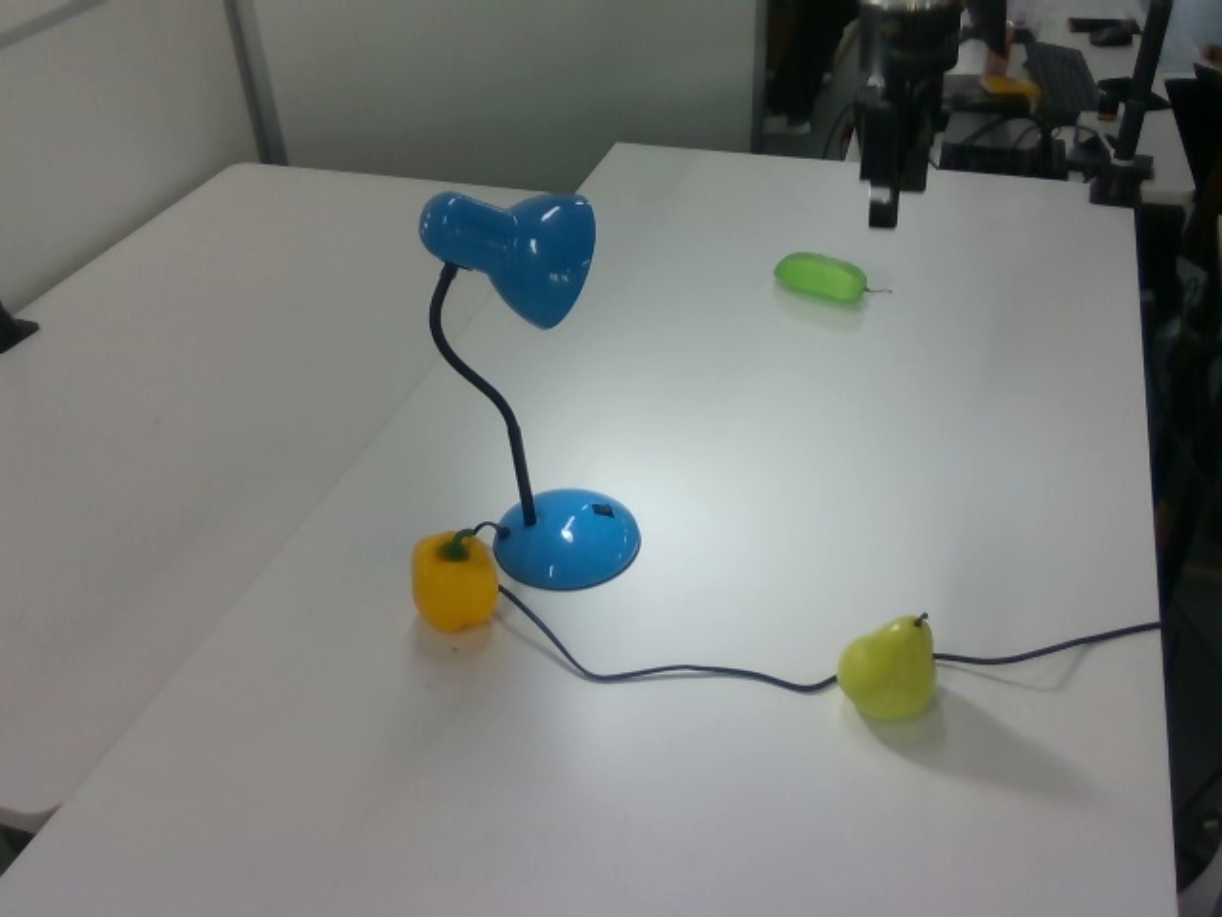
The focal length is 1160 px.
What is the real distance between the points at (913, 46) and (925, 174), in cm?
14.5
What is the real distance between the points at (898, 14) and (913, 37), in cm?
3.3
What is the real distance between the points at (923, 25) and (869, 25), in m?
0.04
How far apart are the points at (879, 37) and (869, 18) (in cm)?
1.6
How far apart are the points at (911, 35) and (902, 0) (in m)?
0.03
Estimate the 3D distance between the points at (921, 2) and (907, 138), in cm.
9.8
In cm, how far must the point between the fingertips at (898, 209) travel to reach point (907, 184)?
4.4
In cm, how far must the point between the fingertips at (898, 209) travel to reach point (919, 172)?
4.7
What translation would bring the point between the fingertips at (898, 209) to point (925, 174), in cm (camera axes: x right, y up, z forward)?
2.8, 3.3, 2.0
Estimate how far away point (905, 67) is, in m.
0.87
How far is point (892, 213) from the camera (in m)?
0.92
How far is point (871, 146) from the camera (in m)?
0.88
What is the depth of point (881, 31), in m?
0.87
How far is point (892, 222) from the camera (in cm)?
92.2
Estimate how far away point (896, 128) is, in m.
0.86
